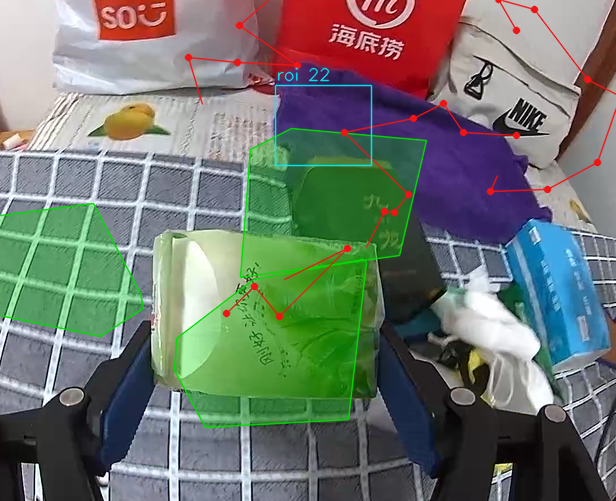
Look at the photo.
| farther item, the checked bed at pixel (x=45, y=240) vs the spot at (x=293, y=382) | checked bed at pixel (x=45, y=240) |
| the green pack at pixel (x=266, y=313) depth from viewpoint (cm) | 10 |
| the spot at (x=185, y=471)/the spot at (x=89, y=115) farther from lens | spot at (x=89, y=115) |
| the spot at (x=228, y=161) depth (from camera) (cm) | 30 |
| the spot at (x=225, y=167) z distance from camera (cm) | 29 |
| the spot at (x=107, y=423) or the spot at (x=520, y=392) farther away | spot at (x=520, y=392) |
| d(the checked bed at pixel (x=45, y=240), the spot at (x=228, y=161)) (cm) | 17 |
